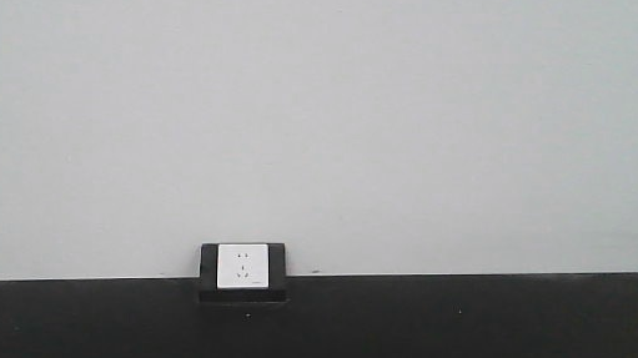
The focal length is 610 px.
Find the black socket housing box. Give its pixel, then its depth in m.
(246, 272), 1.036 m
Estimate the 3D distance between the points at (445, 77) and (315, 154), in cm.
23.7
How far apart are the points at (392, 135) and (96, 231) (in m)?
0.528
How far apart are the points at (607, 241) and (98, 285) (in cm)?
91.9
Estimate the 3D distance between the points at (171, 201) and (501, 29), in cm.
59.6
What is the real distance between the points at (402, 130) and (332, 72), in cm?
15.0
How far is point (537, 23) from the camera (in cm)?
95.0
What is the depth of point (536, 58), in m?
0.972
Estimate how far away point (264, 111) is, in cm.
98.7
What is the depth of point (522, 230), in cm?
110.4
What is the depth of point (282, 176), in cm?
104.1
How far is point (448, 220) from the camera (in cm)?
107.8
